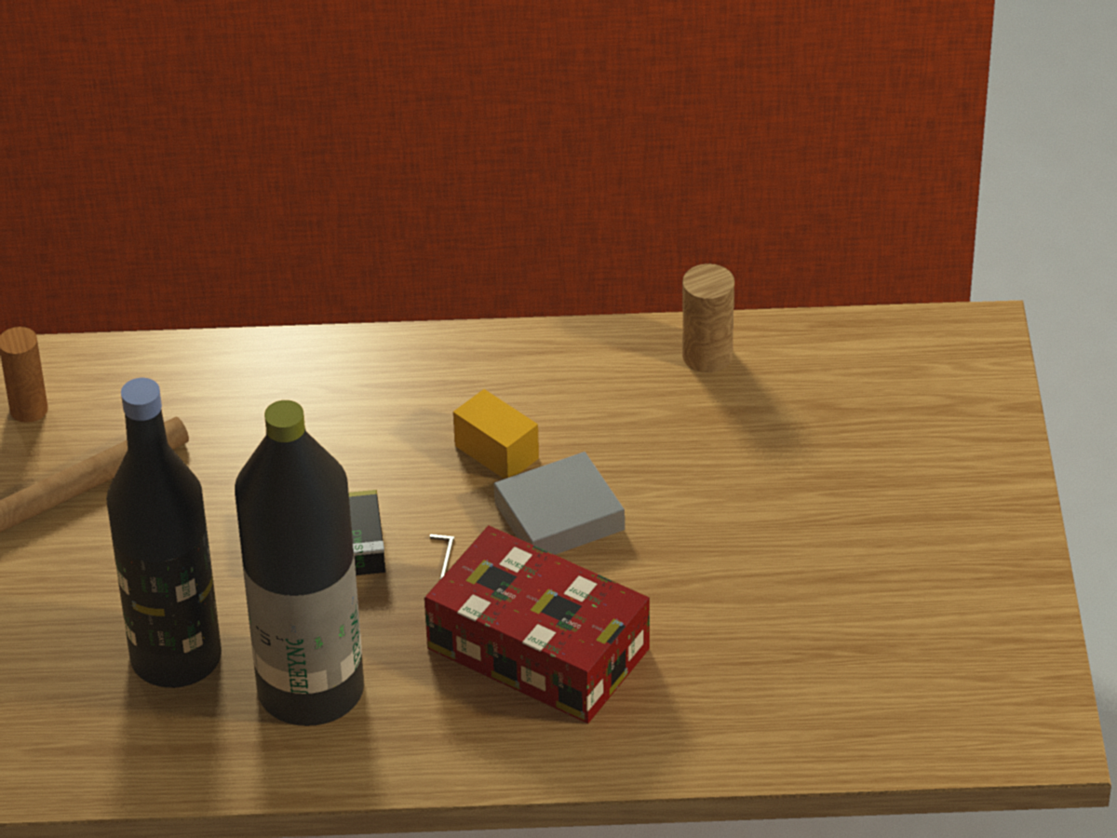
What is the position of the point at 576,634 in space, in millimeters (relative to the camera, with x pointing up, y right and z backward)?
(-173, 15, -2961)

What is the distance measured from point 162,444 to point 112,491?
0.068 m

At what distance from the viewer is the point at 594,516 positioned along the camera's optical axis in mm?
3107

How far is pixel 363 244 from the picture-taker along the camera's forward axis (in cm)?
371.5

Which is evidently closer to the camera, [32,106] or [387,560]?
[387,560]

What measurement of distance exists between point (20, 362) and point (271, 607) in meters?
0.430

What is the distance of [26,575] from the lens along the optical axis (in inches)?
122.25

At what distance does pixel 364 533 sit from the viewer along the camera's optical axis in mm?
3093

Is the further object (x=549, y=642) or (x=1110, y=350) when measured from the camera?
(x=1110, y=350)

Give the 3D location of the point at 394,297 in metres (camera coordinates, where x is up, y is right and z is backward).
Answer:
(0.124, -0.168, -3.767)

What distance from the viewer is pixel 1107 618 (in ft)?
13.666

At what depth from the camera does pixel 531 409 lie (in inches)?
127.48

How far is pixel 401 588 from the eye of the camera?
308.7 cm

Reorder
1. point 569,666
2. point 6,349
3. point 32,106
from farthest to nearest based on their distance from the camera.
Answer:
point 32,106
point 6,349
point 569,666

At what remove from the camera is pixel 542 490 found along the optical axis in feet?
10.269

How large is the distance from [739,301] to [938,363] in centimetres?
54.3

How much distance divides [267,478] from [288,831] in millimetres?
308

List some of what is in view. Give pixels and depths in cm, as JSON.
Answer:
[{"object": "cylinder", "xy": [707, 317], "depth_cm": 322.1}, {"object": "box", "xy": [559, 505], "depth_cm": 311.7}]
